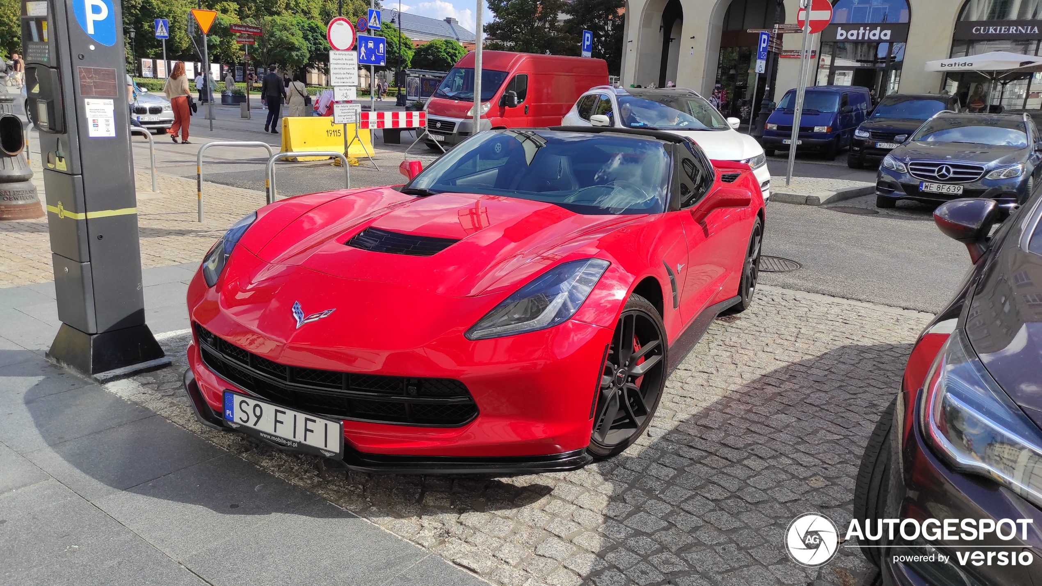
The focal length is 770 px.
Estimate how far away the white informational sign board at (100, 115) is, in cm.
384.8
